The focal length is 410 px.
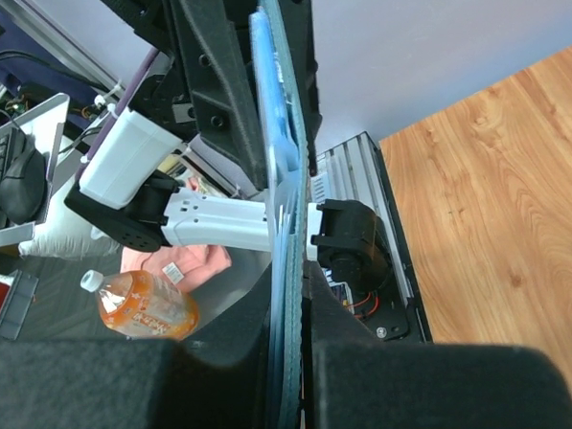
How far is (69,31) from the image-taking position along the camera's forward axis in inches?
24.44

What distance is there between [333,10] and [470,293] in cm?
44.6

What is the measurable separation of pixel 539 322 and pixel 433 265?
0.146 m

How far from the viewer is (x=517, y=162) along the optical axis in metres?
0.552

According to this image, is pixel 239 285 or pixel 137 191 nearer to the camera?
pixel 137 191

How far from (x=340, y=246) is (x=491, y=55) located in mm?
443

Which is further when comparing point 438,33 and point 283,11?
point 438,33

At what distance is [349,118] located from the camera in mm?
754

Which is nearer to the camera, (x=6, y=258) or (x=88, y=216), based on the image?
(x=88, y=216)

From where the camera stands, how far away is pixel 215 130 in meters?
0.205

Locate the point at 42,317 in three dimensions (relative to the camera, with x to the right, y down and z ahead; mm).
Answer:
(-1667, 709, 2925)

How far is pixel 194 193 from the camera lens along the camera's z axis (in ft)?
1.721

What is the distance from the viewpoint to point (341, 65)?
675 millimetres

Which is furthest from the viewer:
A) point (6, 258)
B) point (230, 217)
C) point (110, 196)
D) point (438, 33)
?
point (6, 258)

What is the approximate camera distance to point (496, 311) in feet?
1.522

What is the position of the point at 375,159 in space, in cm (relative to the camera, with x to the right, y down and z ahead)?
(16.2, -10.0, 73.8)

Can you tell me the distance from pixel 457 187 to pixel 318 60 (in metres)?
0.300

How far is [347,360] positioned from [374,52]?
0.695m

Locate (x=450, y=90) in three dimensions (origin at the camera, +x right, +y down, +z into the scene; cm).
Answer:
(29.0, -21.8, 70.4)

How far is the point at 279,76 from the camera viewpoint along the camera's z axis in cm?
12.4

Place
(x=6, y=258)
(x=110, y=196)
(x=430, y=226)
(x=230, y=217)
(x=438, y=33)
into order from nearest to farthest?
(x=110, y=196) < (x=230, y=217) < (x=430, y=226) < (x=438, y=33) < (x=6, y=258)

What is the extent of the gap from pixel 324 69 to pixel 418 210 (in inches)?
11.01

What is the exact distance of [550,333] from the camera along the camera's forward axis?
419 millimetres
